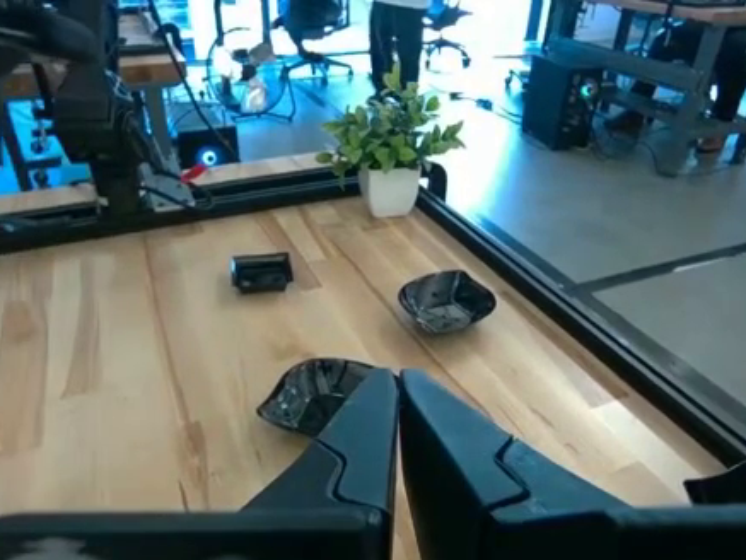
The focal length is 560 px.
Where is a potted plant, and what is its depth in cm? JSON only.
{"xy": [386, 147], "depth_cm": 64.4}
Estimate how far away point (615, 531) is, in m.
0.036
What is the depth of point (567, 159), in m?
3.368
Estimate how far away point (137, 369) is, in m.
0.473
